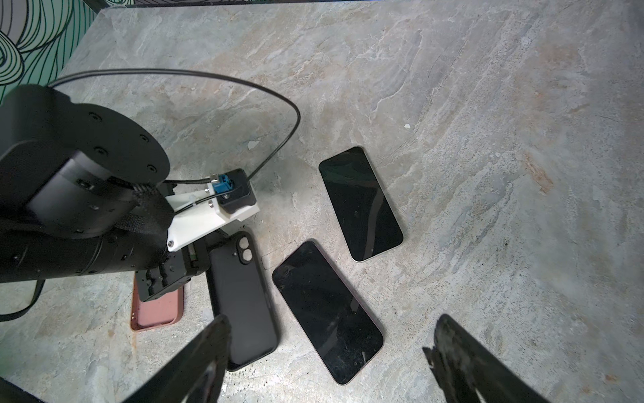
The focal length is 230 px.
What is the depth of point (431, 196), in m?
0.300
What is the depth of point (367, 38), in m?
0.401
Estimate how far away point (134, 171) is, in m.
0.142
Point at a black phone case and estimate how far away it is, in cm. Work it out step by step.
Pixel: (240, 298)
Opposite edges: (212, 307), (267, 293)
Apparent span = sqrt((267 - 212)^2 + (307 - 293)^2) = 57 px
True span ≈ 7.9 cm
Depth = focal length * true span / apparent span = 230 * 7.9 / 57 = 31.9 cm
